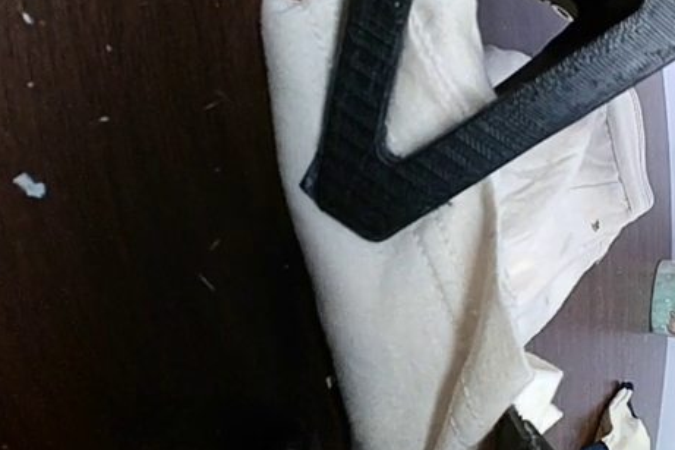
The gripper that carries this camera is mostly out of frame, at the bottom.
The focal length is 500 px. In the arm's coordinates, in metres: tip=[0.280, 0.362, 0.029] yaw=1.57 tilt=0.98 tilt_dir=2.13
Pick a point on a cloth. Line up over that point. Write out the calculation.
Cloth: at (431, 311)
Going straight down, the gripper lands at: (409, 445)
Gap right in the image ≈ -0.002 m
Gap up in the image ≈ 0.031 m
Image right, in the arm's axes = (cos(yaw), sin(yaw)) = (cos(1.57), sin(1.57)) = (0.001, 1.000)
Image up, in the arm's axes = (-sin(yaw), cos(yaw)) = (-1.000, 0.001)
Move = gap right × image right + gap up × image up = -0.002 × (0.001, 1.000) + 0.031 × (-1.000, 0.001) = (-0.031, -0.002) m
Target = tip + move = (0.280, 0.362) + (-0.031, -0.002) = (0.249, 0.360) m
Length of the move = √((-0.031)² + (-0.002)²) = 0.031 m
Lined up already (within 0.02 m)? 0.031 ≥ 0.02, so no
